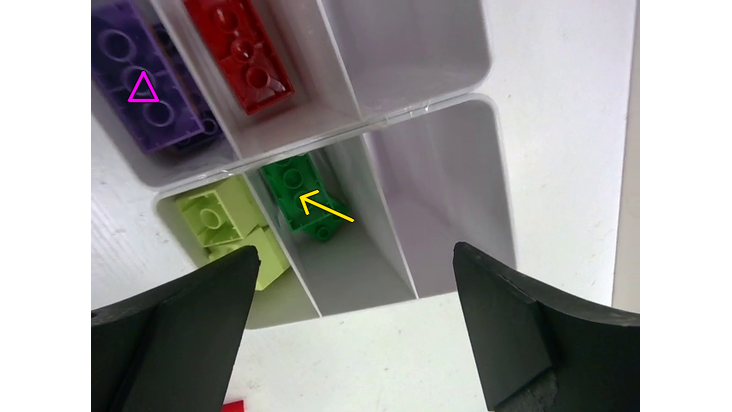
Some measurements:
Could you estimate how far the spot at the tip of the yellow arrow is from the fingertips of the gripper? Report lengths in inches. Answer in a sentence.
Distance is 3.4 inches.
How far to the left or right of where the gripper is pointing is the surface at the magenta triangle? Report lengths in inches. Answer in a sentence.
I'd say 4.1 inches left.
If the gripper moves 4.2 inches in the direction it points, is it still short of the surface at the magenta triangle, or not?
No.
